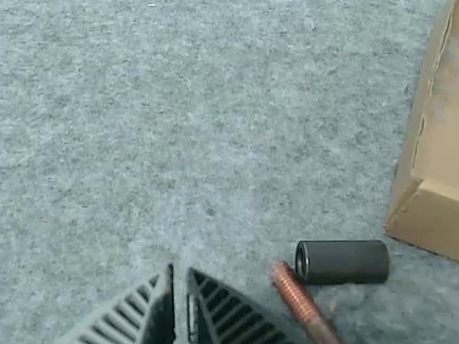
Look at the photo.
Guess how far the loose black sleeve is from the lens. No need to be exact.
Answer: approx. 19 centimeters
Can u tell how long the loose black sleeve is
No need to be exact.
Answer: approx. 4 centimeters
